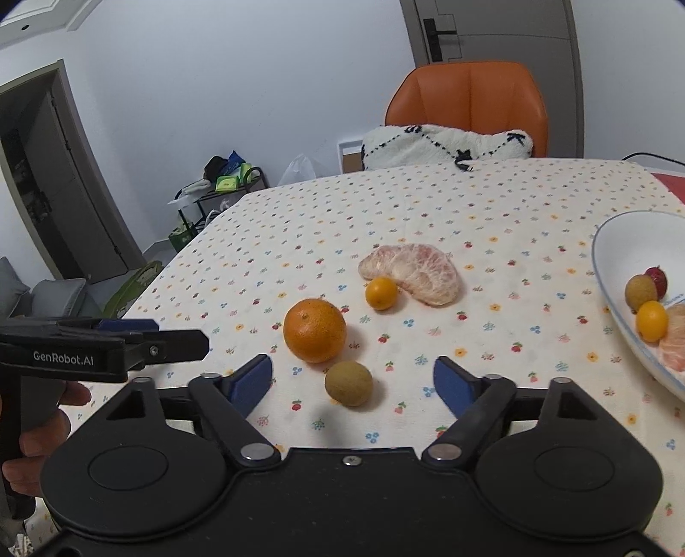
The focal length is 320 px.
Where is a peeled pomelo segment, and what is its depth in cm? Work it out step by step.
Pixel: (413, 275)
Endpoints: (404, 291), (423, 243)
Apparent size = √((423 − 404)² + (291 − 243)²) = 52 px
True size ≈ 4.2 cm
Depth = focal length × true size / apparent size = 320 × 4.2 / 52 = 25.8 cm
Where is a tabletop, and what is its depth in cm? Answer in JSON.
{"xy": [492, 240], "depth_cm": 27.0}
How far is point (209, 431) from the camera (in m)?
0.067
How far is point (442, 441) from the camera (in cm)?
6.1
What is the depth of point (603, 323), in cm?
16.8
